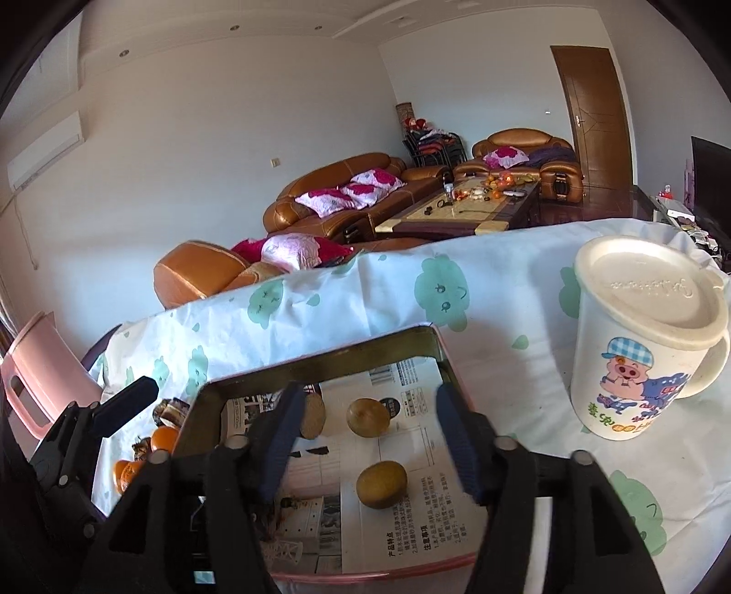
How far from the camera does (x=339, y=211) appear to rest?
7.265ft

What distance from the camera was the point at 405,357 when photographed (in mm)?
210

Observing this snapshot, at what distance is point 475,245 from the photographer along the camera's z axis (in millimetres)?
229

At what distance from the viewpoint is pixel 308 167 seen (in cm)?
275.8

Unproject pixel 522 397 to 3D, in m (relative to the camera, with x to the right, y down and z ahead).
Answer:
(0.106, 0.057, 0.166)

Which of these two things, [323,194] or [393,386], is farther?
[323,194]

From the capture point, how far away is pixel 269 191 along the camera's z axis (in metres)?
2.492

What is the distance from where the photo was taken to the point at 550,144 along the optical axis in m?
2.466

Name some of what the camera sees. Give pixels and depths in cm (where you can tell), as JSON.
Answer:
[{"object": "metal tray", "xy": [429, 335], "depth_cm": 19.3}, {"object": "lidded cartoon-pig mug", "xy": [639, 348]}]

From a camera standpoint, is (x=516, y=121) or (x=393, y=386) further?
(x=516, y=121)

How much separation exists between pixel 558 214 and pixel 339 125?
272.5 centimetres

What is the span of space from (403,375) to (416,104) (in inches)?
183.69

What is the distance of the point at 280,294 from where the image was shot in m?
0.282

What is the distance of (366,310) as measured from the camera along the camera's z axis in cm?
23.9

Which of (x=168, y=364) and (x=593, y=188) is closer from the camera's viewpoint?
(x=168, y=364)

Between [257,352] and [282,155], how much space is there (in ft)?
9.560

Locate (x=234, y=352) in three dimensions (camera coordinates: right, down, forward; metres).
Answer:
(-0.146, 0.041, 0.278)

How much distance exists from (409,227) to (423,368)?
1410 mm
